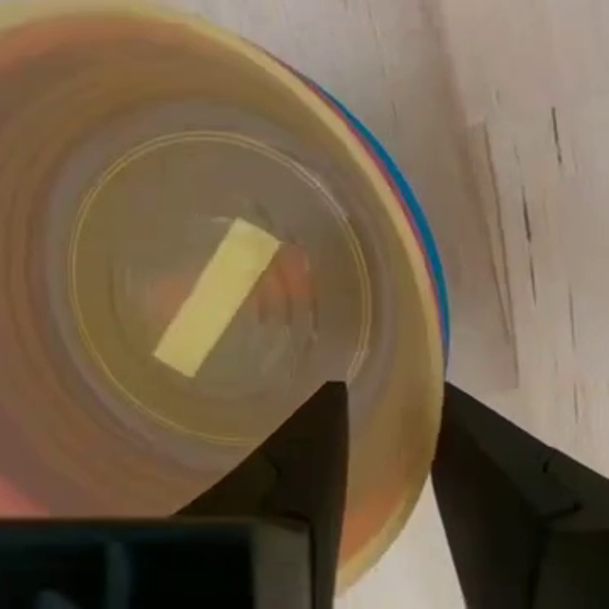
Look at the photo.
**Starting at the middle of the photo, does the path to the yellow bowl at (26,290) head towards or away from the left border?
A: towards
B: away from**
A

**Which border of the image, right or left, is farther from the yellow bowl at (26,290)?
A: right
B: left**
A

